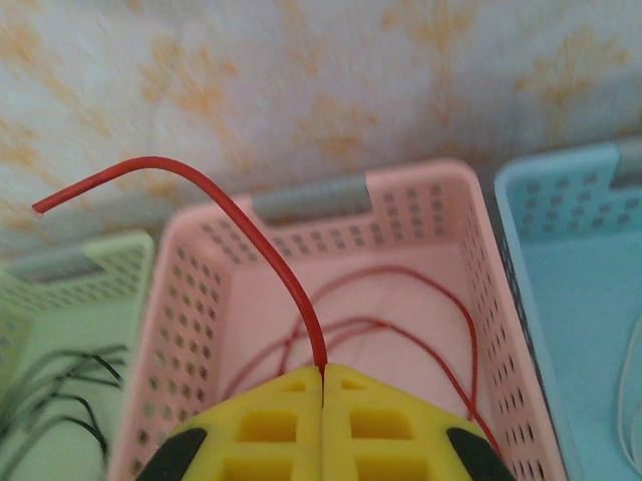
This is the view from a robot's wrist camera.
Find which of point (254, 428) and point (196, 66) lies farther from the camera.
point (196, 66)

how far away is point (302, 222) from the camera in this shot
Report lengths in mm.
281 mm

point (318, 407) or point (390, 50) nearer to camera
point (318, 407)

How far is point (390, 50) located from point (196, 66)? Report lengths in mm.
108 mm

